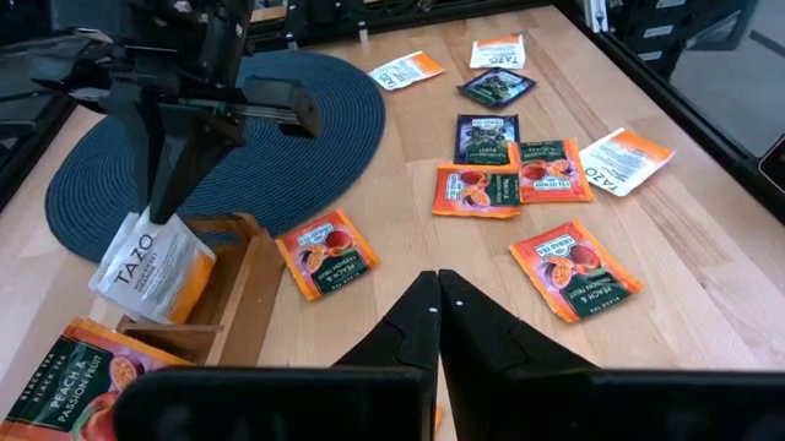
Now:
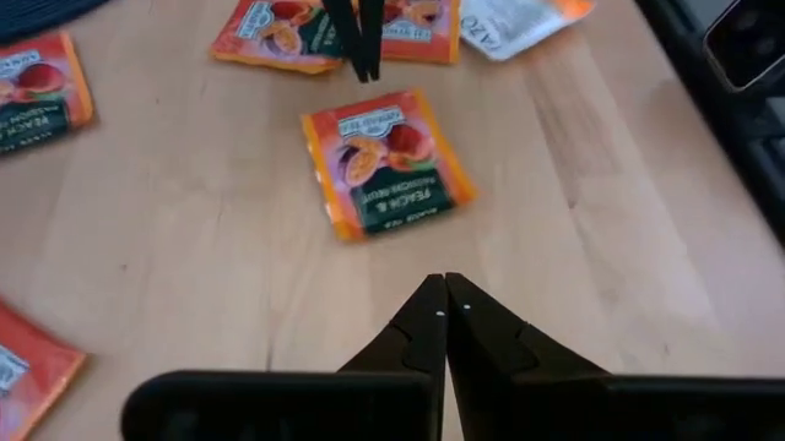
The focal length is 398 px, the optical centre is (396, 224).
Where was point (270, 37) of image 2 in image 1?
[468, 197]
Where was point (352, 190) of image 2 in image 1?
[560, 291]
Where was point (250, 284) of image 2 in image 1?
hidden
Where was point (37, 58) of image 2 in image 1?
[331, 227]
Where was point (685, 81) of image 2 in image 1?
[752, 193]
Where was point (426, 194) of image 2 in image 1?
[608, 288]
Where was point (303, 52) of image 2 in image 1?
[492, 204]
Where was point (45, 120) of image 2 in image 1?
[352, 266]
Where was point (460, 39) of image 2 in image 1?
[589, 184]
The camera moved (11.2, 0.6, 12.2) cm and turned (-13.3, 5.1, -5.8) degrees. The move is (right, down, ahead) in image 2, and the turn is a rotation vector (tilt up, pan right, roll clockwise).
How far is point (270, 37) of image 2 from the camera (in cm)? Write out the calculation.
In image 1: (468, 197)
Lens distortion: small
Corrected for the turn = (468, 197) rotated by (13.3, -5.1, 5.8) degrees = (441, 108)
Shift in x = 441 - 270 = 171 px
Pixels from centre = 441 - 396 = 45 px
Depth = (focal length * move right - pixels from centre * move ahead) / shift = (398 * 11.2 - 45 * 12.2) / 171 = (4457.6 - 549) / 171 = 3908.6 / 171 = 22.9 cm
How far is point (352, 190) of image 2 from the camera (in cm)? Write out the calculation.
In image 1: (560, 291)
Lens distortion: small
Corrected for the turn = (560, 291) rotated by (13.3, -5.1, 5.8) degrees = (515, 211)
Shift in x = 515 - 352 = 163 px
Pixels from centre = 515 - 396 = 119 px
Depth = (focal length * move right - pixels from centre * move ahead) / shift = (398 * 11.2 - 119 * 12.2) / 163 = (4457.6 - 1451.8) / 163 = 3005.8 / 163 = 18.4 cm
